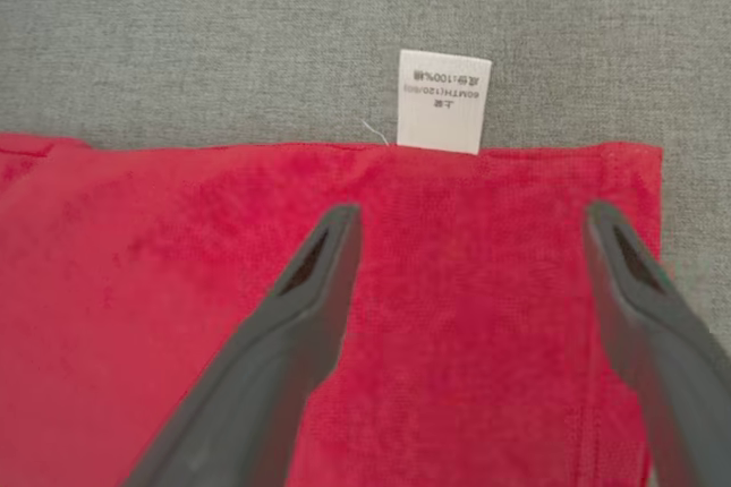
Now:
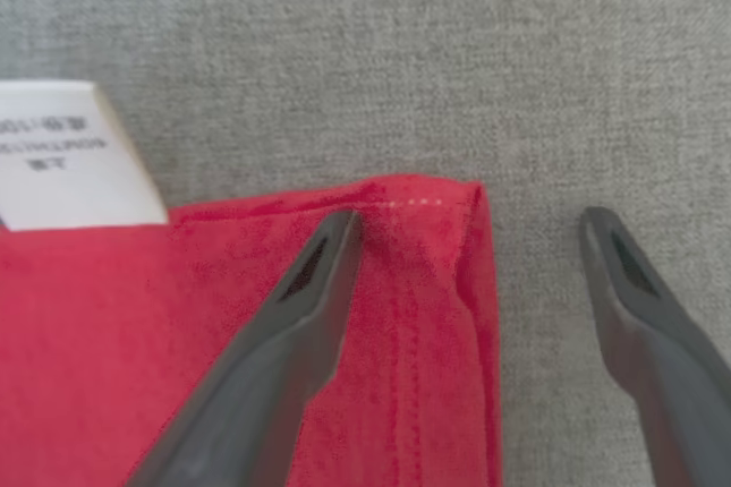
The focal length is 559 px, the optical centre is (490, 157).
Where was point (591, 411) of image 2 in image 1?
[717, 304]
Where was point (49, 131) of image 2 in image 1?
[458, 84]
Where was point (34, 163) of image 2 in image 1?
[437, 102]
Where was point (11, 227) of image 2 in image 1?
[398, 141]
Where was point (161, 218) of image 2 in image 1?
[475, 150]
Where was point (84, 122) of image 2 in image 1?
[477, 82]
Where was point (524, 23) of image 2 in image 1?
[680, 69]
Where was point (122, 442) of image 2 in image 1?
[422, 288]
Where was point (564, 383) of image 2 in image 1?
[701, 282]
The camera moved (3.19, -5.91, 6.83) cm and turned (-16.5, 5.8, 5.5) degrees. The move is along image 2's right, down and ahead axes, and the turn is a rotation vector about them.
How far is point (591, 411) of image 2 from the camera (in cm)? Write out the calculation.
In image 1: (717, 304)
Lens distortion: small
Without the rotation = (717, 304) rotated by (16.5, -5.8, -5.5) degrees = (653, 119)
Parallax in y = 119 - 411 = -292 px
Pixels from centre = 119 - 157 = -38 px
Depth = (focal length × move down - pixels from centre × move ahead) / parallax = (559 × (-5.91) - (-38) × 6.83) / (-292) = (-3303.69 - (-259.54)) / (-292) = -3044.15 / (-292) = 10.4 cm
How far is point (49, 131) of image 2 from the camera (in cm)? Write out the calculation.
In image 1: (458, 84)
Lens distortion: too large to triangulate
Depth ≈ 7.5 cm
